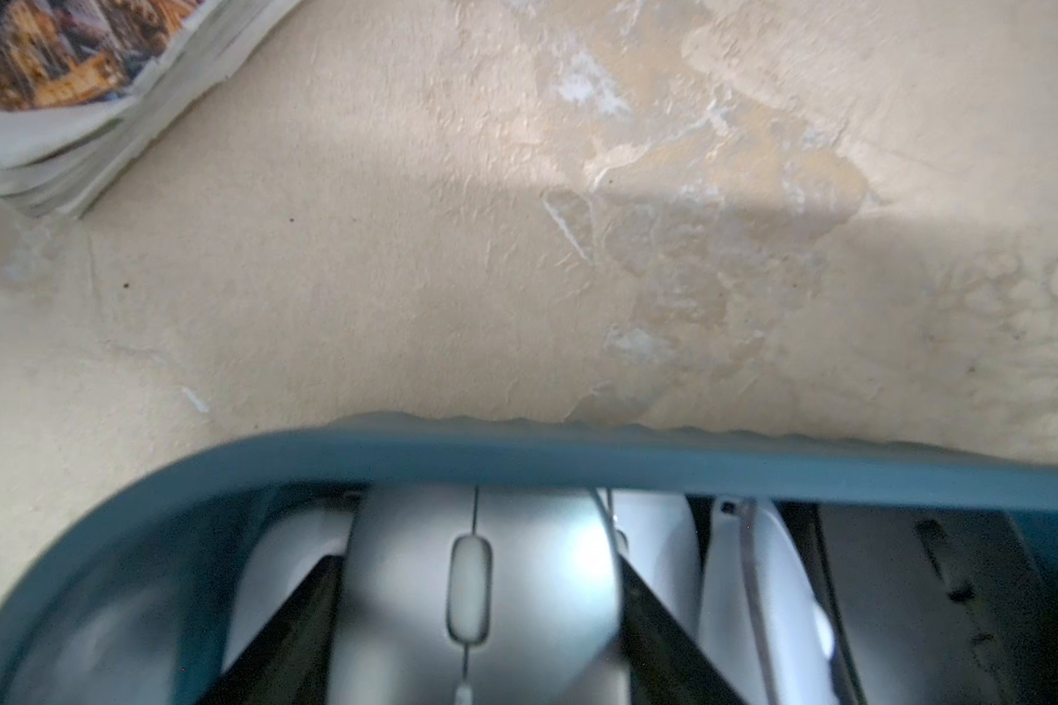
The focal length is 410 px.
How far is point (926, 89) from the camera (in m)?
0.107
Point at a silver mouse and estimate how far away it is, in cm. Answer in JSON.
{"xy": [503, 619], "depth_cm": 6.6}
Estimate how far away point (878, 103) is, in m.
0.106
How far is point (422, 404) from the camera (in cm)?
10.7
